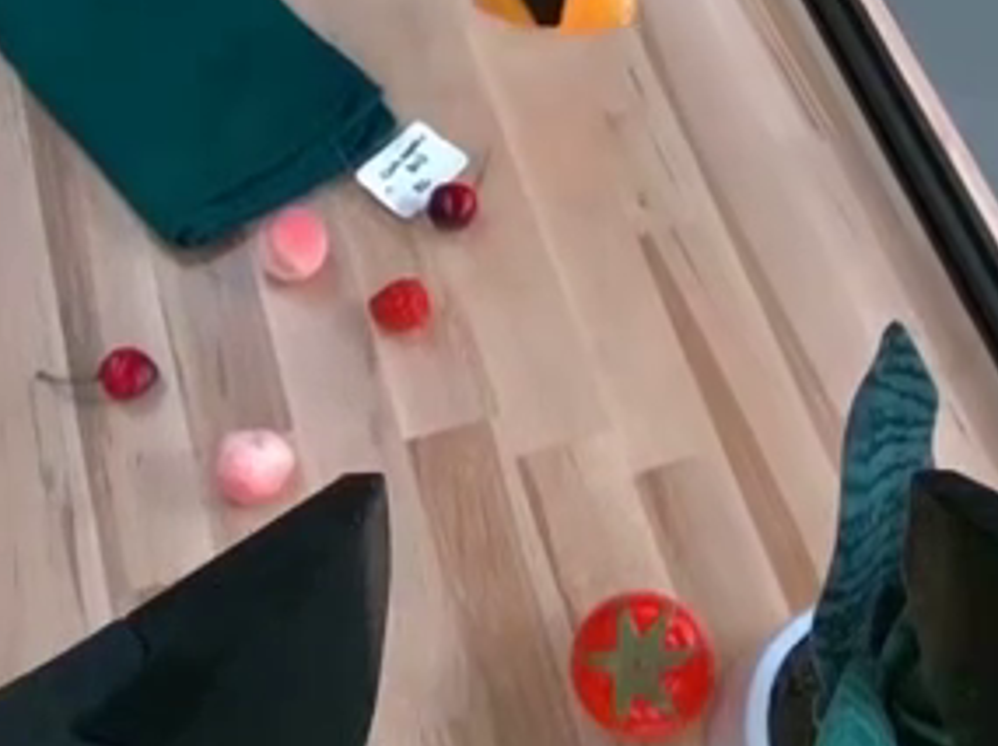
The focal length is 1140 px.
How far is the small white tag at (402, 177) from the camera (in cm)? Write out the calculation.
Physical span ≈ 4.7 cm
Opposite edges: (379, 201), (444, 136)
Apparent span = √((444 - 379)² + (201 - 136)²) = 92 px
Distance = focal length · physical span / apparent span = 1140 · 4.7 / 92 = 58.2 cm
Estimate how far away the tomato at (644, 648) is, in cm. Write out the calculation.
Physical span ≈ 5.3 cm
Opposite edges: (644, 593), (644, 737)
Apparent span = 737 - 593 = 144 px
Distance = focal length · physical span / apparent span = 1140 · 5.3 / 144 = 42.0 cm
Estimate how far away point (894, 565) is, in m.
0.345
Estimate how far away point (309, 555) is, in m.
0.085
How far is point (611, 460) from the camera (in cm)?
50.4
